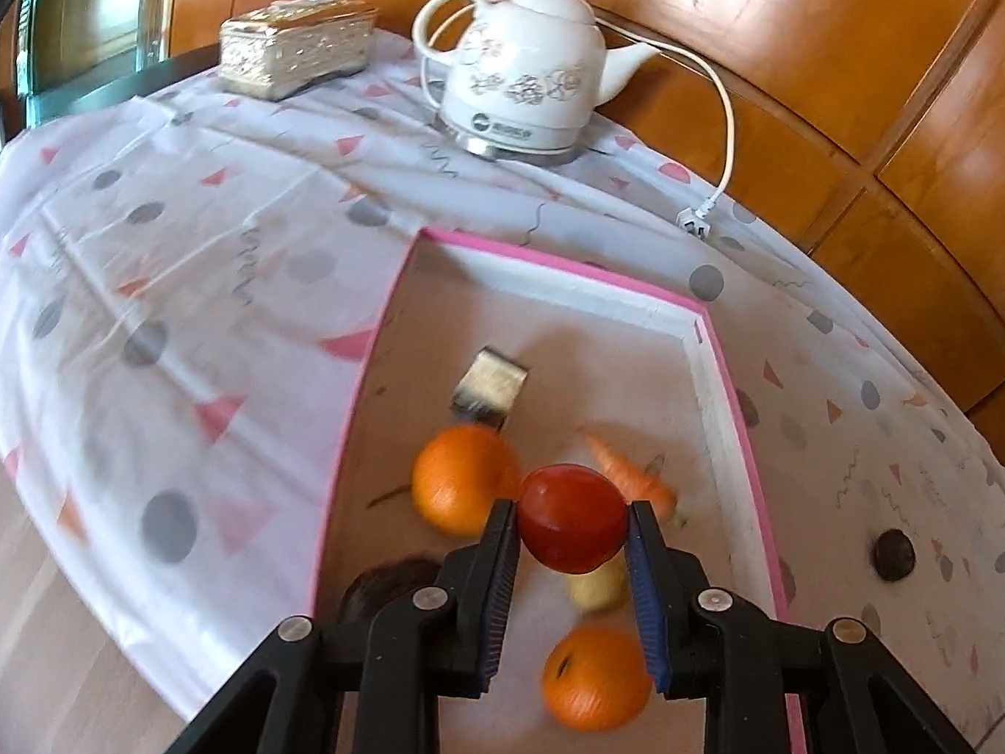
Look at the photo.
Operator: Which wording, closer to or farther from, turns 'the small red tomato @ (571, 513) is ___ the lens than the white kettle @ (530, 69)' into an incorrect statement?
Robot: farther from
Operator: If a gradient fades the image to black at its top edge, which of the white kettle @ (530, 69) or the small red tomato @ (571, 513) would be dimmed more?
Robot: the white kettle
